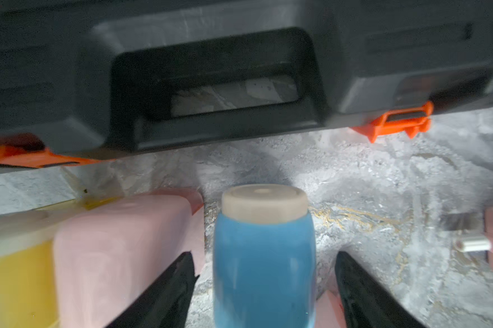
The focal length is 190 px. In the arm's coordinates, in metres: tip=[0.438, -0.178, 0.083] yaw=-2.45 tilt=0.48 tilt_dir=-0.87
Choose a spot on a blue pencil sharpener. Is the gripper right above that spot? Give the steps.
Blue pencil sharpener: pixel (264, 280)
Spot straight below the gripper: (265, 263)
Offset right in the picture ≈ -0.001 m
Offset up in the picture ≈ -0.001 m
Picture right, in the arm's axes = (cos(yaw), sin(yaw)) = (cos(-2.45), sin(-2.45)) = (-0.770, -0.638)
Picture up, in the arm's axes = (-sin(yaw), cos(yaw)) = (0.638, -0.770)
Move = offset right · picture right + offset up · picture up = -0.001 · (-0.770, -0.638) + (-0.001) · (0.638, -0.770) = (0.000, 0.001) m
Target = tip + move = (0.438, -0.178) + (0.000, 0.001) = (0.438, -0.177) m
Distance to move = √(0.000² + 0.001²) = 0.001 m
Lined up (within 0.02 m)? 0.001 < 0.02, so yes
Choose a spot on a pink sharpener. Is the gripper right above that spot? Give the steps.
Pink sharpener: pixel (122, 248)
Spot straight below the gripper: (265, 263)
Offset right in the picture ≈ -0.068 m
Offset up in the picture ≈ 0.010 m
Picture right, in the arm's axes = (cos(yaw), sin(yaw)) = (cos(-2.45), sin(-2.45)) = (-0.770, -0.638)
Picture up, in the arm's axes = (-sin(yaw), cos(yaw)) = (0.638, -0.770)
Move = offset right · picture right + offset up · picture up = -0.068 · (-0.770, -0.638) + 0.010 · (0.638, -0.770) = (0.059, 0.036) m
Target = tip + move = (0.438, -0.178) + (0.059, 0.036) = (0.497, -0.142) m
Distance to move = √(0.059² + 0.036²) = 0.069 m
Lined up (within 0.02 m)? 0.069 ≥ 0.02, so no
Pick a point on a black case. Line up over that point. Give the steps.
Black case: pixel (203, 56)
Spot straight below the gripper: (265, 263)
Offset right in the picture ≈ -0.035 m
Offset up in the picture ≈ 0.105 m
Picture right, in the arm's axes = (cos(yaw), sin(yaw)) = (cos(-2.45), sin(-2.45)) = (-0.770, -0.638)
Picture up, in the arm's axes = (-sin(yaw), cos(yaw)) = (0.638, -0.770)
Move = offset right · picture right + offset up · picture up = -0.035 · (-0.770, -0.638) + 0.105 · (0.638, -0.770) = (0.094, -0.059) m
Target = tip + move = (0.438, -0.178) + (0.094, -0.059) = (0.532, -0.237) m
Distance to move = √(0.094² + (-0.059)²) = 0.111 m
Lined up already (within 0.02 m)? 0.111 ≥ 0.02, so no
